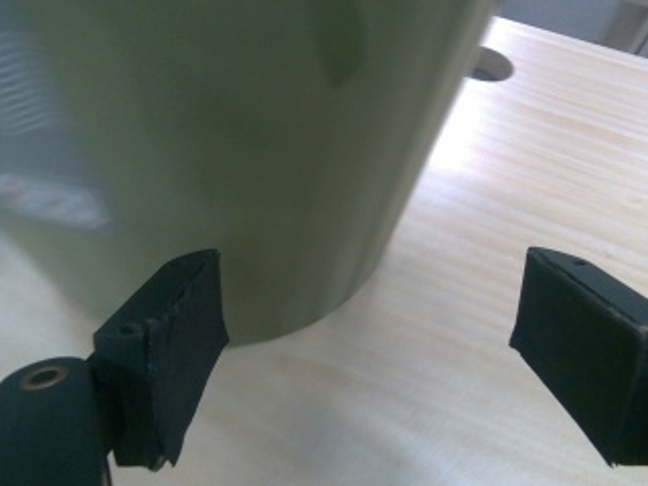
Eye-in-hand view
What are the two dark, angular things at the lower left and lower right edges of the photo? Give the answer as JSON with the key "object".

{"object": "gripper fingers"}

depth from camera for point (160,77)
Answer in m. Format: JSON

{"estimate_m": 0.072}

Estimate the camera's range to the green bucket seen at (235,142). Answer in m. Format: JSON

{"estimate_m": 0.086}

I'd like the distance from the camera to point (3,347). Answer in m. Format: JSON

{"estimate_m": 0.162}

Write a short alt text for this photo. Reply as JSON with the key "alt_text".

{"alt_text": "Close-up of a large green rounded container on a pale wooden table, with two dark gripper fingers in the foreground"}

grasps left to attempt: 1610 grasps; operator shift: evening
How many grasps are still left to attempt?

1610 grasps

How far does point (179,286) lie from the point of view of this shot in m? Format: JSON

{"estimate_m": 0.078}

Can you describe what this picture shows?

A large, blurry green container with a rounded base stands on a light wood-grain surface, seen between a gripper's dark fingers.

